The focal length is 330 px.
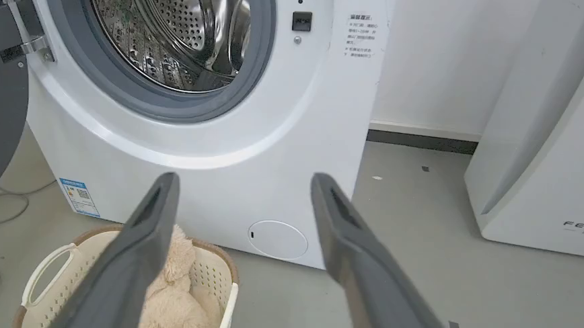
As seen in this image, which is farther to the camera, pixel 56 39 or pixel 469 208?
pixel 469 208

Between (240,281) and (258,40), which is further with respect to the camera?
(240,281)

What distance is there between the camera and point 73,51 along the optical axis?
0.470 meters

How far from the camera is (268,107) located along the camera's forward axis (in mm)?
474

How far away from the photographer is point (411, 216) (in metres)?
0.826

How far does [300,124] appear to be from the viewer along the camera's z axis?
0.460 metres

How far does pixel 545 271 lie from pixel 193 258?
2.281 feet

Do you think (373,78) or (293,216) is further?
(293,216)

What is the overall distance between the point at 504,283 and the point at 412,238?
0.588 feet

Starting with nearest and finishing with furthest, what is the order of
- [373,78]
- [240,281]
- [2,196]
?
[373,78], [240,281], [2,196]

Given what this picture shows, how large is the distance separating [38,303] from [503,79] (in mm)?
1075

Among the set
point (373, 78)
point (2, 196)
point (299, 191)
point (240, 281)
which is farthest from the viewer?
point (2, 196)

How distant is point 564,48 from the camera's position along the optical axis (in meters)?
0.555

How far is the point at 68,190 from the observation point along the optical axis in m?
0.665

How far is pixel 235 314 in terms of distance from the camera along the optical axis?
1.955 ft

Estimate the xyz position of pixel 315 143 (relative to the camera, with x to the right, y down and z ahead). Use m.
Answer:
(0.032, -0.030, 0.475)

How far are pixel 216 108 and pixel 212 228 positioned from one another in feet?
0.875

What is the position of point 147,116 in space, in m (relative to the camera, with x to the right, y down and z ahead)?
(-0.241, -0.081, 0.523)

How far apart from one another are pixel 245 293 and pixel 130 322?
0.605m

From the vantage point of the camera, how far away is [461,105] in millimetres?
939

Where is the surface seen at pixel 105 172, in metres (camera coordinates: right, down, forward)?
(-0.366, 0.016, 0.601)

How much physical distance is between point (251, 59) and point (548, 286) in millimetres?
711

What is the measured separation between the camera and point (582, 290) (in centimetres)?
69.4
